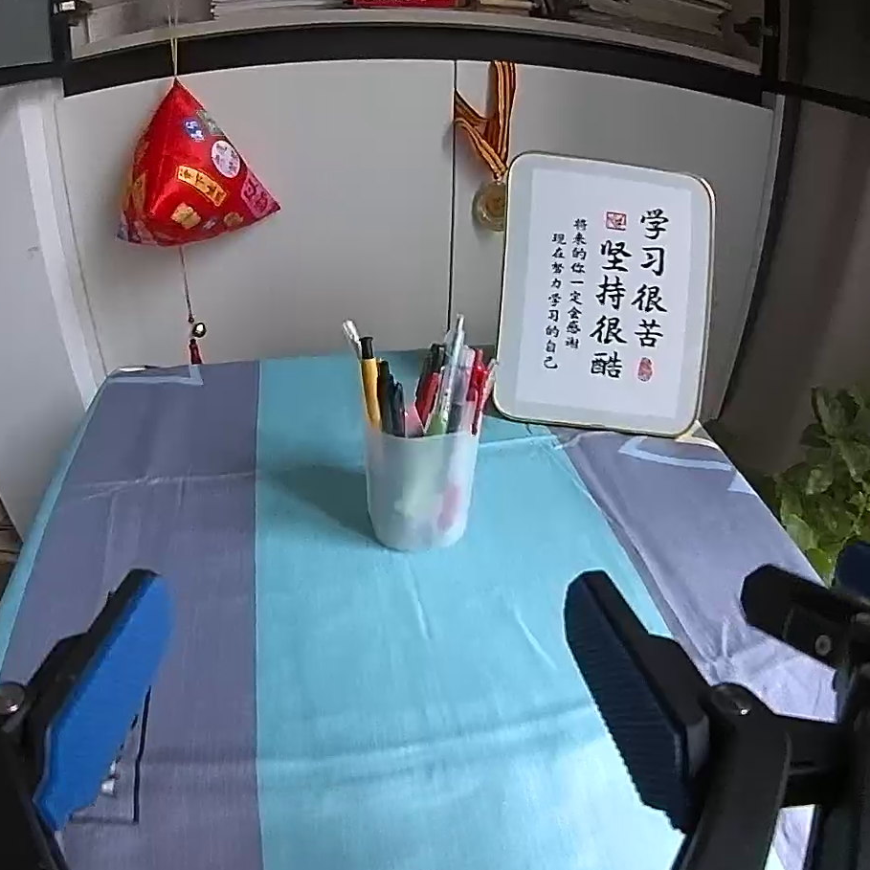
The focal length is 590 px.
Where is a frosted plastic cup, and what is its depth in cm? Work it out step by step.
Position in the image: (417, 477)
Endpoints: (366, 486), (471, 494)
Size in the image = √((471 − 366)² + (494 − 486)²) = 105 px
Actual size ≈ 6.8 cm
Distance = focal length × actual size / size in the image = 590 × 6.8 / 105 = 38.2 cm
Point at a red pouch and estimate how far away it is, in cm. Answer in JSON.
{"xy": [189, 188], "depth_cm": 56.8}
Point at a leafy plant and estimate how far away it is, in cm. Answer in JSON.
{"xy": [863, 481], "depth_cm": 49.1}
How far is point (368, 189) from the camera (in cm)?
72.0
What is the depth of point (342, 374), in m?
0.589
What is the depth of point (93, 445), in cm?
48.5
